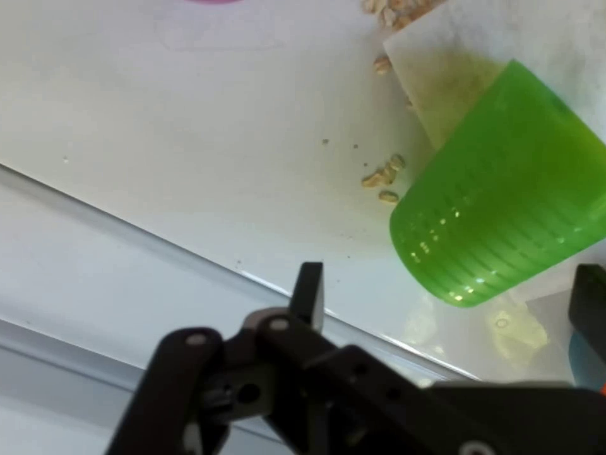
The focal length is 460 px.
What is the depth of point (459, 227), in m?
0.173
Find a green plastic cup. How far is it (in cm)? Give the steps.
Location: (524, 191)
Endpoints: (427, 290), (589, 128)
Apparent size = √((589 − 427)² + (290 − 128)²) = 229 px
True size ≈ 8.4 cm
Depth = focal length × true size / apparent size = 460 × 8.4 / 229 = 16.9 cm
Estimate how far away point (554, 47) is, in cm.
19.9
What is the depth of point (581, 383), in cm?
27.9
